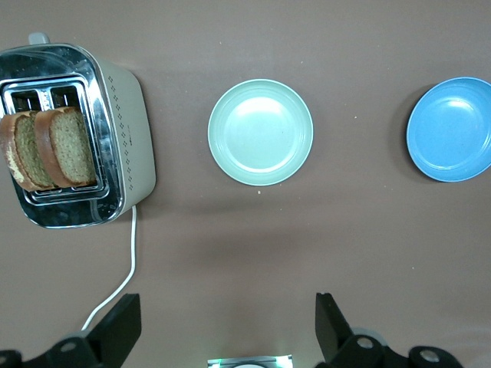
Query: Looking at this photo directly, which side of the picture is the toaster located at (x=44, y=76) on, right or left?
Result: left
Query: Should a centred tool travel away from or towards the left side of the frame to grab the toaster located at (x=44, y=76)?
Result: towards
